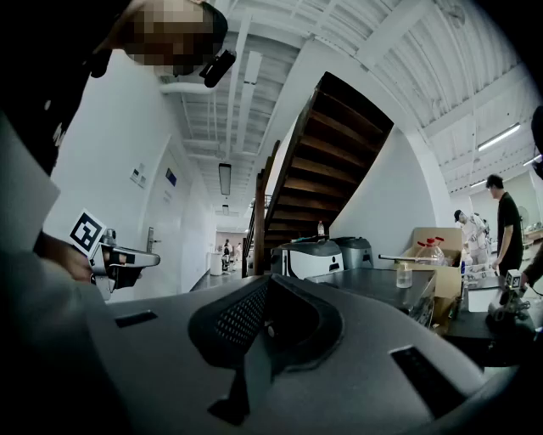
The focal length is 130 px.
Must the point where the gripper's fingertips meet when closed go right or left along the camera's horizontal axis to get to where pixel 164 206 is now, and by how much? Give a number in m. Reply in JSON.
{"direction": "left", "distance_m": 1.251}

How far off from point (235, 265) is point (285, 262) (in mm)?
4333

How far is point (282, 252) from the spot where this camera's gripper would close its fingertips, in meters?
1.139

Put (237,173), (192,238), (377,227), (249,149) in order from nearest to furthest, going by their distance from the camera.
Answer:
(377,227), (249,149), (192,238), (237,173)

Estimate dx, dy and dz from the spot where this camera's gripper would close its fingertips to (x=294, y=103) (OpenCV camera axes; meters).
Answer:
(0.237, -1.137, 0.924)

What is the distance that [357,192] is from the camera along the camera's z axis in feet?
5.843

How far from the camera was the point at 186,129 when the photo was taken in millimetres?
1430

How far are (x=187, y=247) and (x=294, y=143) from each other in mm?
2392

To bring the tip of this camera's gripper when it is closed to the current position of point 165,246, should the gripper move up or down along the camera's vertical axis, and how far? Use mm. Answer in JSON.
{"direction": "down", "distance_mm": 367}

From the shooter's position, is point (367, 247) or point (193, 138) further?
point (193, 138)

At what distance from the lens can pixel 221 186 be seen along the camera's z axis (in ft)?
8.348

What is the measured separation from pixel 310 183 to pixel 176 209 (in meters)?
1.935

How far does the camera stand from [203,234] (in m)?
3.172

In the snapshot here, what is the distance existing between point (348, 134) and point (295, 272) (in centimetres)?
158.6

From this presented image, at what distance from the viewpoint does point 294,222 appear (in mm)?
2181

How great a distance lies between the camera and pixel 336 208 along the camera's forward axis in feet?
6.747

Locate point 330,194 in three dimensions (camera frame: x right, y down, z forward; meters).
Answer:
(0.874, -0.275, 1.794)

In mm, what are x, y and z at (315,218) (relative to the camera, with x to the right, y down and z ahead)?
(751, 106, 2140)

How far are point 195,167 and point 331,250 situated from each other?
104.05 inches

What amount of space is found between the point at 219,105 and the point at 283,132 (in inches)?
34.14

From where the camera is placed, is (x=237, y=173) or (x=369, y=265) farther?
(x=237, y=173)

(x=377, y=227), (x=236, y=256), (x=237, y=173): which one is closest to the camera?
(x=377, y=227)

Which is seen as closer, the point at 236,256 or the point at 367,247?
the point at 367,247

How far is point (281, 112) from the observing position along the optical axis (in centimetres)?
114.5

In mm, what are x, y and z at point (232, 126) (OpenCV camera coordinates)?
(-537, -1197, 1537)

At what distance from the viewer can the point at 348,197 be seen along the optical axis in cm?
190.1

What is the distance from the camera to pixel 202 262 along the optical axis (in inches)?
124.32
